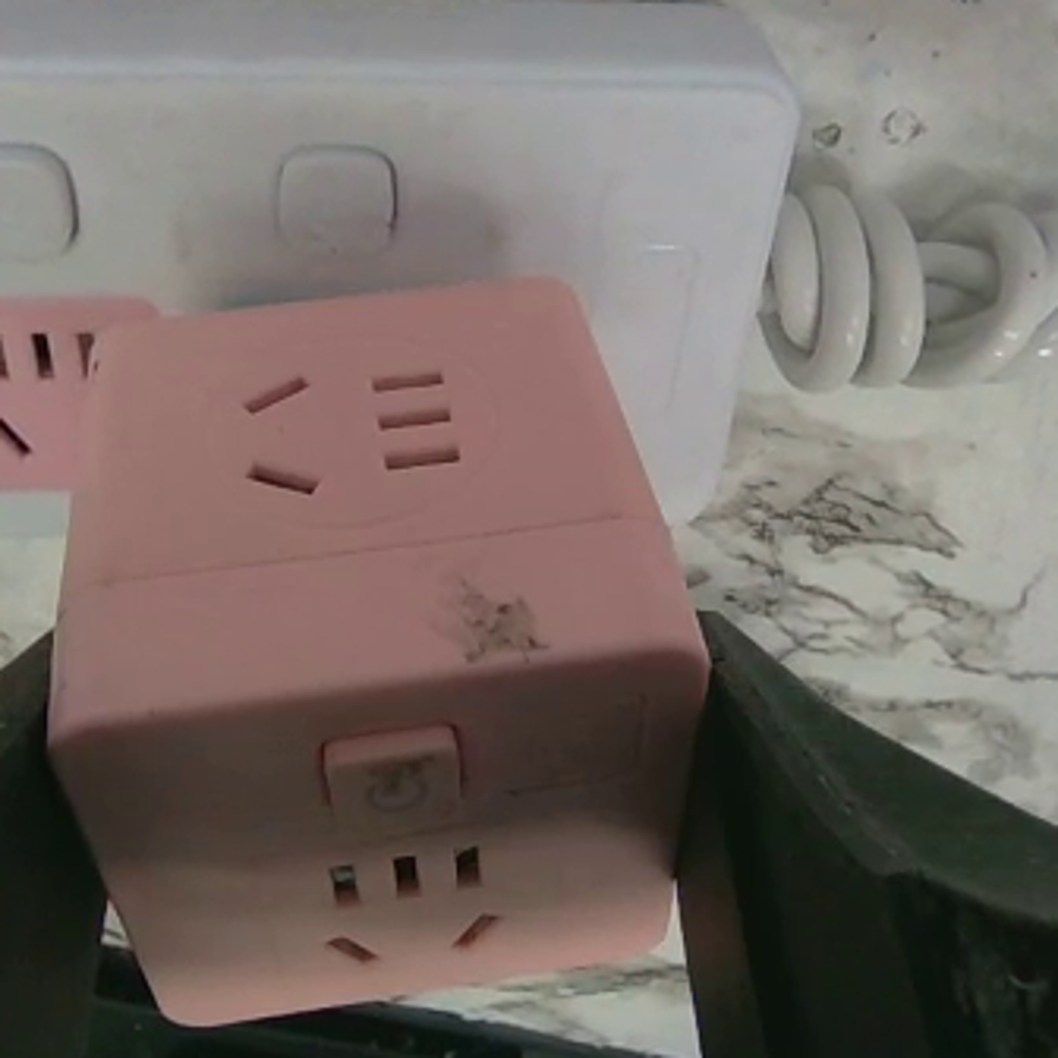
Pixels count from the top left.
If a cloth is pulled across the picture starting from the right edge, which gets covered first: the pink cube plug or the power strip?
The pink cube plug
Picture a shutter sliding up over the image from the bottom. Which gets covered first: the power strip or the pink cube plug?
The pink cube plug
Which of the power strip or the pink cube plug leaves more empty space between itself and the top of the image?
The pink cube plug
If something is placed just left of the power strip in the picture, is it on the side of the power strip that faces the pink cube plug?
No
